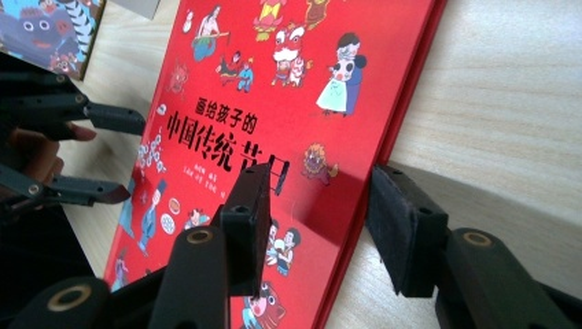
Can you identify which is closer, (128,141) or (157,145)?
(157,145)

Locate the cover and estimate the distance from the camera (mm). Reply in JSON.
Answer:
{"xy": [227, 103], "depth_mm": 154}

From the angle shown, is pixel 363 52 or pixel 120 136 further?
pixel 120 136

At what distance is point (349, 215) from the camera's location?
10.3cm

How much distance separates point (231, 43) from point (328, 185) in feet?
0.323

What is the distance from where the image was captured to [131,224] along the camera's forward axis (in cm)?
20.7

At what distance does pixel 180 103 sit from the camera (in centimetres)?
18.5

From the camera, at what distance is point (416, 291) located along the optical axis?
68mm

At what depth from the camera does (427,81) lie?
4.05 inches

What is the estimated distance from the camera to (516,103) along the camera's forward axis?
0.086 meters

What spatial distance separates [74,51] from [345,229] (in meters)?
0.391

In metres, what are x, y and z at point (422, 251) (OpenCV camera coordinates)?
(0.029, 0.019, 0.064)

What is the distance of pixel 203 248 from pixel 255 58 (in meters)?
0.108

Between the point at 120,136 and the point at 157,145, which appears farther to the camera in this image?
the point at 120,136

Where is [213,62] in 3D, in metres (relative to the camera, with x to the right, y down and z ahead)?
(-0.043, -0.057, 0.167)

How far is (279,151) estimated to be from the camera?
0.126 metres

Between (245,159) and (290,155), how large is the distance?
0.089 ft

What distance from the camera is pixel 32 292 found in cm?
36.1
